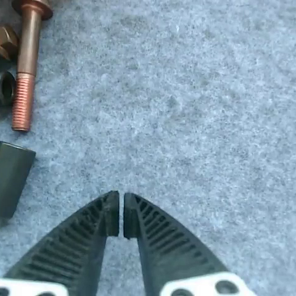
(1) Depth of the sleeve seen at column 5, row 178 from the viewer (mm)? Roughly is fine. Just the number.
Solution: 140
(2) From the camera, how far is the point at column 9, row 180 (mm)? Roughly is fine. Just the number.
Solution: 140
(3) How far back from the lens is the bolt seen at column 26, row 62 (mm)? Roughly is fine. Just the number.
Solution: 147
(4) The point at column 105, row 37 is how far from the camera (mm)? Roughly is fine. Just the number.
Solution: 157
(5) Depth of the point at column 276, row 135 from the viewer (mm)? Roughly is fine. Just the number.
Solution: 145
